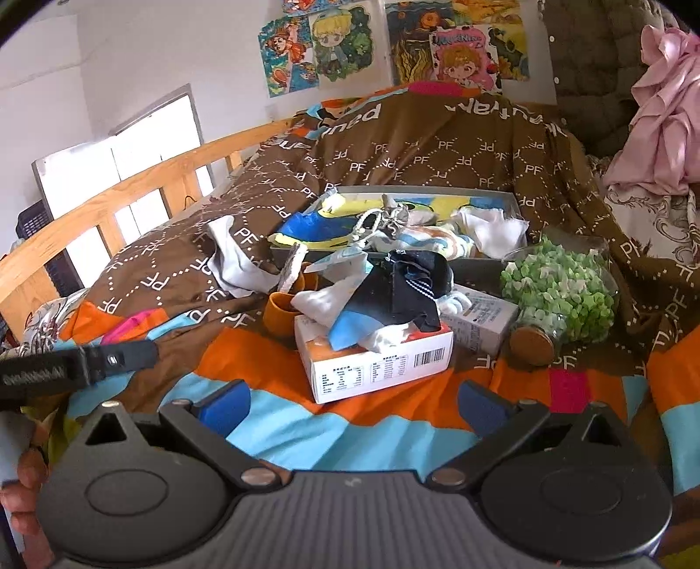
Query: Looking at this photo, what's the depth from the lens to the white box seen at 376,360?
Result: Approximately 26.5cm
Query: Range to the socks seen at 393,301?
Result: Approximately 25.5cm
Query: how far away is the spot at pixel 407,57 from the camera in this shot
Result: Approximately 97.5cm
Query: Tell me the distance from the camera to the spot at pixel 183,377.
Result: Approximately 29.7cm
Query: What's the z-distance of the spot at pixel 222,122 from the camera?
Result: Approximately 137.5cm
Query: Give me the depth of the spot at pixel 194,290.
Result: Approximately 40.5cm
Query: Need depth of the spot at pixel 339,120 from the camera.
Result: Approximately 87.3cm
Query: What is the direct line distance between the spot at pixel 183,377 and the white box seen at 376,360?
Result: Approximately 19.9cm
